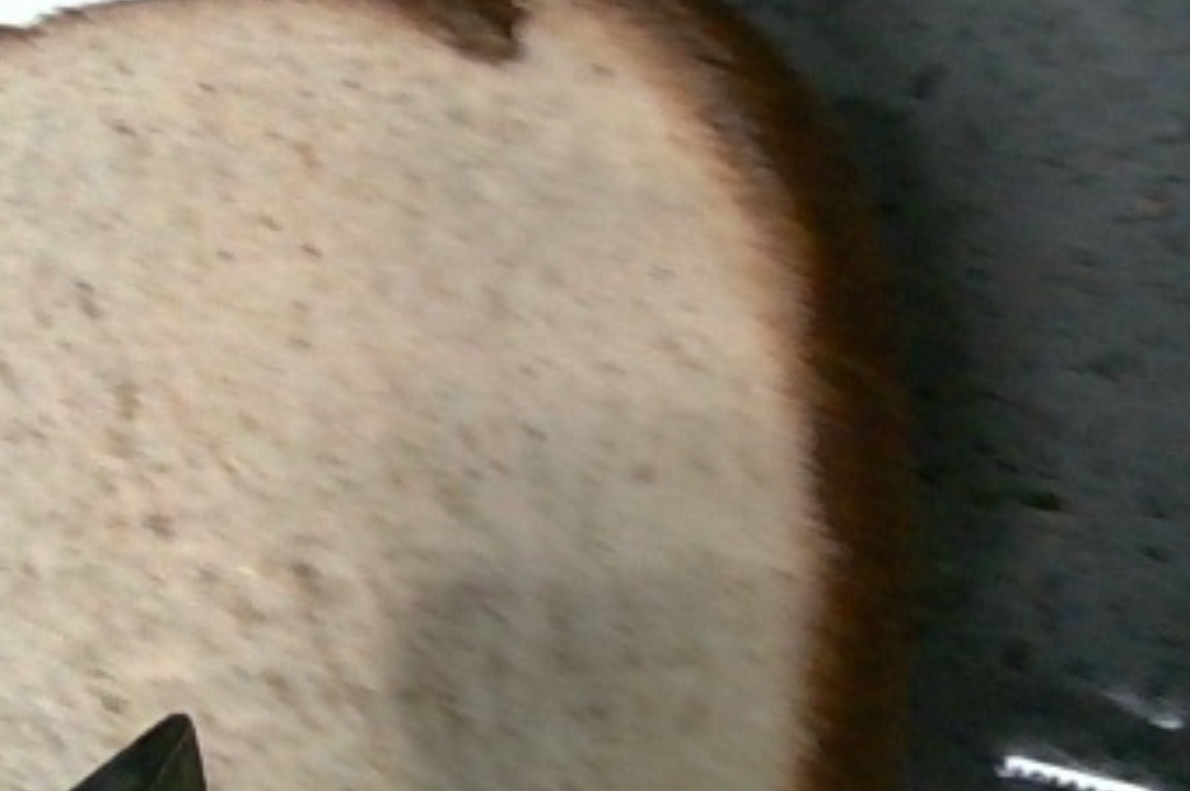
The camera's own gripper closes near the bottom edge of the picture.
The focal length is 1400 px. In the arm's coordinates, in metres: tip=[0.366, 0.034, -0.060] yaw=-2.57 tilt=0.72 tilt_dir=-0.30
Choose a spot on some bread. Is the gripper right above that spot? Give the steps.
Bread: pixel (351, 502)
Going straight down, the gripper lands at: (763, 746)
Offset right in the picture ≈ -0.043 m
Offset up in the picture ≈ 0.017 m
Picture right, in the arm's axes = (cos(yaw), sin(yaw)) = (cos(-2.57), sin(-2.57)) = (-0.841, -0.541)
Picture up, in the arm's axes = (-sin(yaw), cos(yaw)) = (0.541, -0.841)
Move = offset right × picture right + offset up × picture up = -0.043 × (-0.841, -0.541) + 0.017 × (0.541, -0.841) = (0.045, 0.009) m
Goal = tip + move = (0.366, 0.034) + (0.045, 0.009) = (0.411, 0.043) m
Distance to move = √(0.045² + 0.009²) = 0.046 m
Lined up (within 0.02 m)? 0.046 ≥ 0.02, so no
